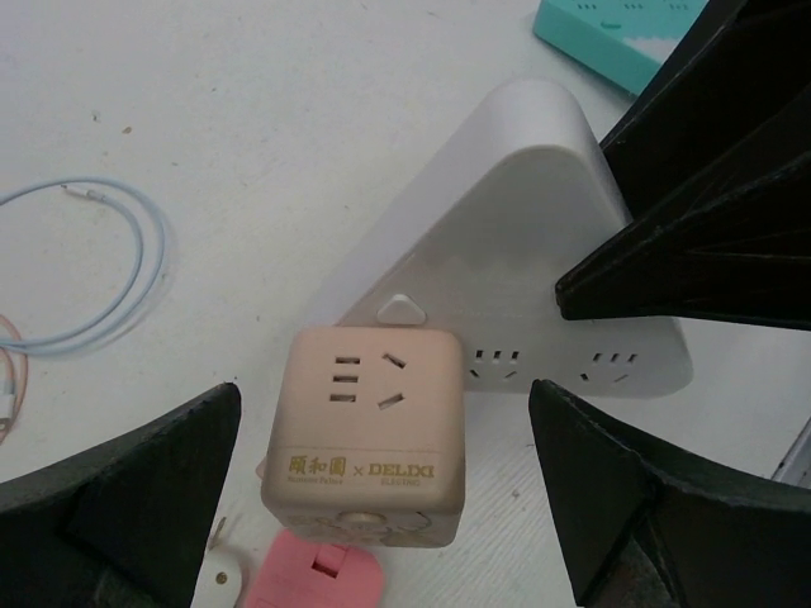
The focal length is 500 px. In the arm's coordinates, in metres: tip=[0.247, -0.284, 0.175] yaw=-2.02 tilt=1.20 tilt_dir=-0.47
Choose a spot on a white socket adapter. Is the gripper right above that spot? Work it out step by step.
White socket adapter: at (465, 256)
Going straight down, the gripper lands at: (386, 389)
Gap right in the picture ≈ 0.021 m
Gap up in the picture ≈ 0.031 m
Picture right, in the arm's axes = (cos(yaw), sin(yaw)) = (cos(-2.02), sin(-2.02)) = (-0.434, -0.901)
Picture up, in the arm's axes = (-sin(yaw), cos(yaw)) = (0.901, -0.434)
Move = gap right × picture right + gap up × picture up = 0.021 × (-0.434, -0.901) + 0.031 × (0.901, -0.434) = (0.019, -0.032) m
New position = tip + move = (0.247, -0.284) + (0.019, -0.032) = (0.266, -0.316) m
Distance to move = √(0.019² + (-0.032)²) = 0.037 m
Lined up (within 0.02 m)? 0.037 ≥ 0.02, so no
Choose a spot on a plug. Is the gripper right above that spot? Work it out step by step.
Plug: at (364, 469)
Going straight down, the gripper lands at: (386, 389)
Gap right in the picture ≈ -0.005 m
Gap up in the picture ≈ -0.024 m
Picture right, in the arm's axes = (cos(yaw), sin(yaw)) = (cos(-2.02), sin(-2.02)) = (-0.434, -0.901)
Picture up, in the arm's axes = (-sin(yaw), cos(yaw)) = (0.901, -0.434)
Move = gap right × picture right + gap up × picture up = -0.005 × (-0.434, -0.901) + (-0.024) × (0.901, -0.434) = (-0.019, 0.015) m
New position = tip + move = (0.247, -0.284) + (-0.019, 0.015) = (0.228, -0.269) m
Distance to move = √((-0.019)² + 0.015²) = 0.024 m
Lined up (within 0.02 m)? 0.024 ≥ 0.02, so no
